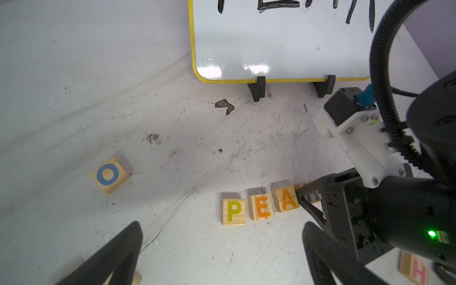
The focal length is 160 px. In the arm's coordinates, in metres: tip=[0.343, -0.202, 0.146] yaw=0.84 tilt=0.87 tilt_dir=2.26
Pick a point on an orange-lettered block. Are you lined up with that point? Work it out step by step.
Orange-lettered block: at (260, 202)
Going straight down, the gripper lands at: (206, 219)
Gap right in the image ≈ 0.071 m
Gap up in the image ≈ 0.019 m
Image right, in the arm's axes = (cos(yaw), sin(yaw)) = (cos(0.84), sin(0.84)) = (0.667, 0.745)
Image up, in the arm's axes = (-sin(yaw), cos(yaw)) = (-0.745, 0.667)
Move = gap right × image right + gap up × image up = 0.071 × (0.667, 0.745) + 0.019 × (-0.745, 0.667) = (0.033, 0.066) m
Target = tip + move = (0.343, -0.202) + (0.033, 0.066) = (0.376, -0.136) m
Distance to move = √(0.033² + 0.066²) = 0.074 m
Lined up (within 0.02 m)? 0.074 ≥ 0.02, so no
